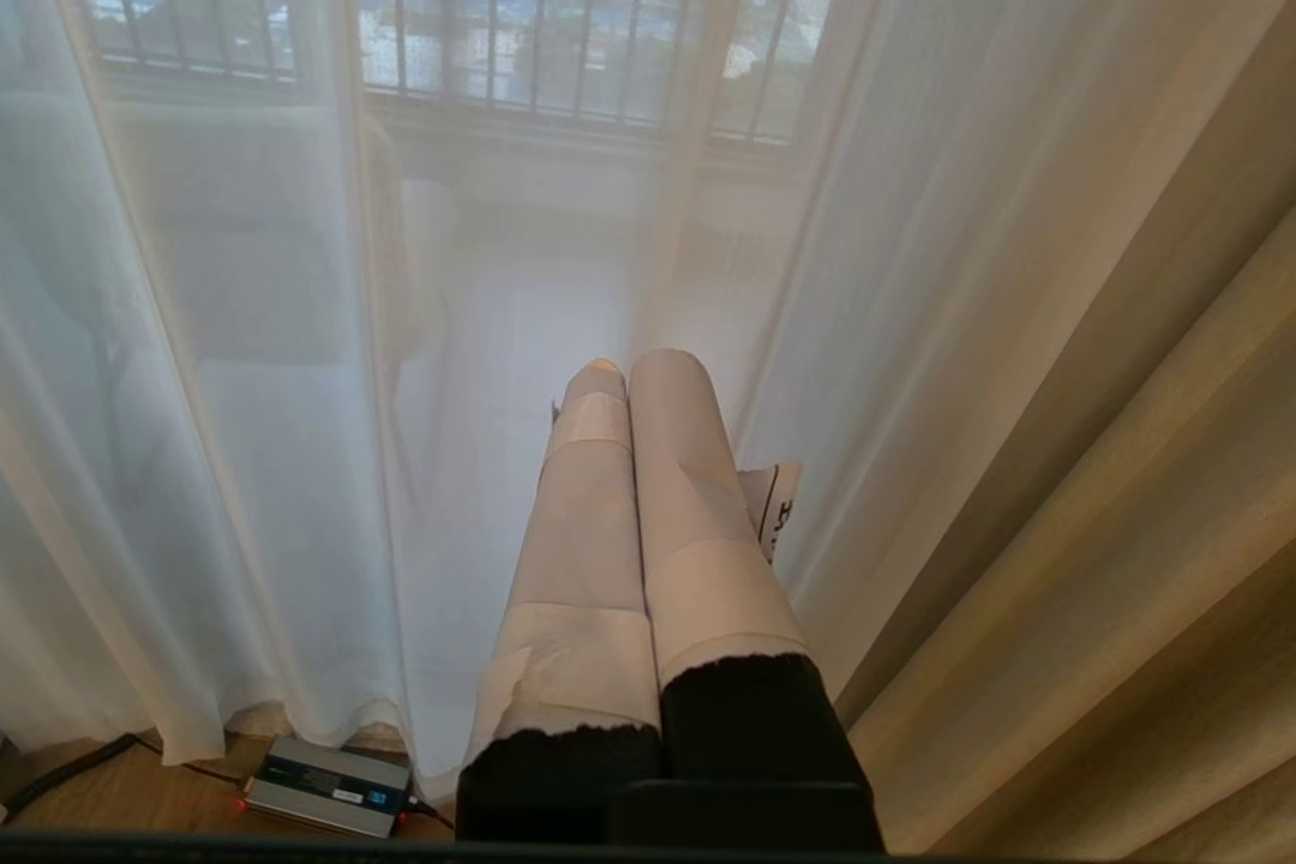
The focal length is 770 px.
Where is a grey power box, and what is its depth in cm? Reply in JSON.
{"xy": [328, 786], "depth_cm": 110.0}
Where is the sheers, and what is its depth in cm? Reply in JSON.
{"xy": [154, 420], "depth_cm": 71.8}
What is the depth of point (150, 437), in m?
0.733
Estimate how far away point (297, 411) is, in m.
0.698
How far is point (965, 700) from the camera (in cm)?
62.9
